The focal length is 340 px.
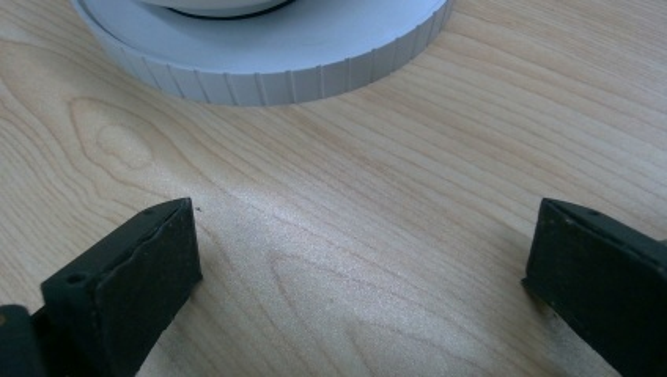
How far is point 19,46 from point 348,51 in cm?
13.4

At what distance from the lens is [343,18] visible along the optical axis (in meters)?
0.124

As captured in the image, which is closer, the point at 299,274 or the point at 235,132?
the point at 299,274

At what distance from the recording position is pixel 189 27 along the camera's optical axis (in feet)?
0.404

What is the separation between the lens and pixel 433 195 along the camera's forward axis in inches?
4.17

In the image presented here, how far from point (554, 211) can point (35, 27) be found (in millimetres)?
199

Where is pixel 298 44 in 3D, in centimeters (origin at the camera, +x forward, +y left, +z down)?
(11.8, 1.2, -5.0)

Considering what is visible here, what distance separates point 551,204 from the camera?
7.5cm

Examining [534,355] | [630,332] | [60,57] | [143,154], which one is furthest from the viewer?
[60,57]

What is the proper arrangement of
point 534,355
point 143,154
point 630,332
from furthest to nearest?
point 143,154 → point 534,355 → point 630,332

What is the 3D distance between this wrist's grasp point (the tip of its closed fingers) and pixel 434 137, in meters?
0.035

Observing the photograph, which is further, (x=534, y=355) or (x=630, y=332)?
(x=534, y=355)

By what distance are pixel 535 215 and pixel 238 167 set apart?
0.093 m

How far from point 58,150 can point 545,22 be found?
0.629ft

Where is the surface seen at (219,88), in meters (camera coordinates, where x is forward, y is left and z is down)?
(0.116, 0.039, -0.034)

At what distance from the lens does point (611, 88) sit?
12.5cm

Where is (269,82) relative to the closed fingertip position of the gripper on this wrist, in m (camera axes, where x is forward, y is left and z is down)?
(0.001, 0.030, -0.042)

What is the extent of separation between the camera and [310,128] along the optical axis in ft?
0.387

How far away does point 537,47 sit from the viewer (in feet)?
0.443

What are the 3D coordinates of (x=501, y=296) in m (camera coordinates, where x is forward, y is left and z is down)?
(0.092, -0.046, 0.029)

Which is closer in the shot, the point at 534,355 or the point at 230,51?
the point at 534,355

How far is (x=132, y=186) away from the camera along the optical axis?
0.354ft

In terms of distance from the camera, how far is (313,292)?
0.305 ft

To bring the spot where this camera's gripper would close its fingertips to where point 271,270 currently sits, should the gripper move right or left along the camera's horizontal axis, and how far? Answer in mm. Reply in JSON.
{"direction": "left", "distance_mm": 26}

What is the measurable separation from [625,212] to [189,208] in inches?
4.89

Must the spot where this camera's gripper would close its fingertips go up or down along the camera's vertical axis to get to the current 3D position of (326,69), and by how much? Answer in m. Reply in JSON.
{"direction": "up", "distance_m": 0.046}
